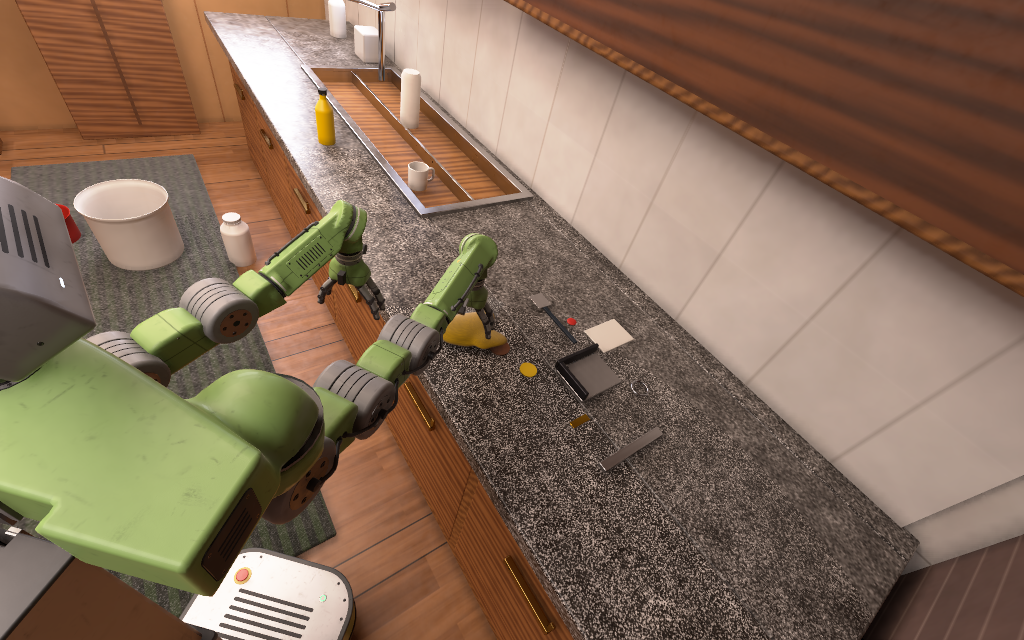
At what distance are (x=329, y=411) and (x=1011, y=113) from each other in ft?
3.321

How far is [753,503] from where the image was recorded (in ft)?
3.607

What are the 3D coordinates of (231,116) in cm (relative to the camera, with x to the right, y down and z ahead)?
(-232.3, -168.5, 362.1)

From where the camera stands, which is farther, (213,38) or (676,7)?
(213,38)

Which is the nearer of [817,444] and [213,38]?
[817,444]

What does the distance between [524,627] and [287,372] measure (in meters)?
1.558

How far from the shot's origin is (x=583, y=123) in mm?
1630

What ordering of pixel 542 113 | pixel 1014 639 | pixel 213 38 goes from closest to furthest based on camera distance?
pixel 1014 639
pixel 542 113
pixel 213 38

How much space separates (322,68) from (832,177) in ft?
8.404

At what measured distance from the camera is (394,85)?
8.681ft

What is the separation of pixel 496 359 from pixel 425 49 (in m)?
2.007

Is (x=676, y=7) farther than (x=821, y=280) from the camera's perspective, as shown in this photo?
No

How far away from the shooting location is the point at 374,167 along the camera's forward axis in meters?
1.834

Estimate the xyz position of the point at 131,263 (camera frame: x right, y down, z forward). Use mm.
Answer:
(-2001, -297, 2300)

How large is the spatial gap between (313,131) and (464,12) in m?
0.888

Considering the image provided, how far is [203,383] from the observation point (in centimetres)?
198.0

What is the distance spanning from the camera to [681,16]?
35.53 inches

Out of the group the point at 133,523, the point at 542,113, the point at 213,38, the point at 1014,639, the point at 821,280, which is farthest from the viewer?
the point at 213,38

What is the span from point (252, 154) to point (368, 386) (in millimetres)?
3268

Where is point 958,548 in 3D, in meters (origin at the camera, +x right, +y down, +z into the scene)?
(1.082, 0.554, 1.059)

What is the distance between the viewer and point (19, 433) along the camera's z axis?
1.181 ft

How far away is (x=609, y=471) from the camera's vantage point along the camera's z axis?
1.078m

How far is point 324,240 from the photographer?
913 millimetres
